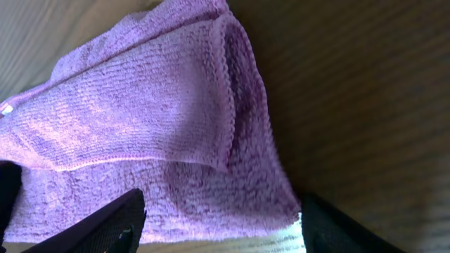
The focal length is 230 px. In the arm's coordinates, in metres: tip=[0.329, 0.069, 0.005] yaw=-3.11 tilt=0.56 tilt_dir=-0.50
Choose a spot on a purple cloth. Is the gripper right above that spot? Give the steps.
Purple cloth: at (144, 118)
Spot straight below the gripper: (227, 204)
Error right in the picture ≈ -0.046 m
Error up in the picture ≈ 0.034 m
Picture right, in the arm's axes = (cos(yaw), sin(yaw)) = (cos(-3.11), sin(-3.11)) = (-1.000, -0.032)
Picture up, in the arm's axes = (-sin(yaw), cos(yaw)) = (0.032, -1.000)
Move = error right * picture right + error up * picture up = -0.046 * (-1.000, -0.032) + 0.034 * (0.032, -1.000) = (0.047, -0.033) m
Target = tip + move = (0.329, 0.069) + (0.047, -0.033) = (0.376, 0.036) m
Length of the move = sqrt(0.047^2 + (-0.033)^2) = 0.057 m
Lined up (within 0.02 m)? 0.057 >= 0.02, so no
